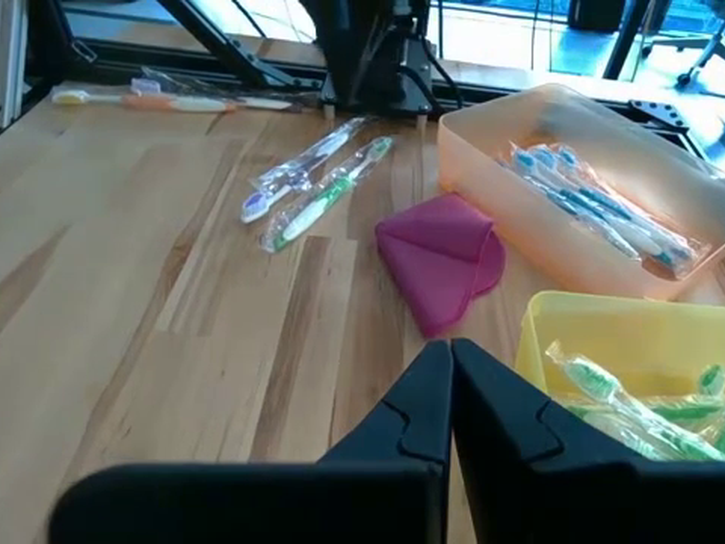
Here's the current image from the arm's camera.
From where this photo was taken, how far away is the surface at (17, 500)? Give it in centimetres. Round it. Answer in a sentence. The camera is separated from the surface at (17, 500) by 27 centimeters.
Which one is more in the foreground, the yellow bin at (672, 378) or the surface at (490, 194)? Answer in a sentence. Between the yellow bin at (672, 378) and the surface at (490, 194), the one more in the foreground is the yellow bin at (672, 378).
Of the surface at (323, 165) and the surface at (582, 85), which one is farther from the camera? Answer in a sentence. Of the surface at (582, 85) and the surface at (323, 165), the more remote from the camera is the surface at (582, 85).
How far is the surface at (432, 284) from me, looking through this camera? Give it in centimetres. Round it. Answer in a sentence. Relative to the camera, the surface at (432, 284) sits at a depth of 38 centimeters.
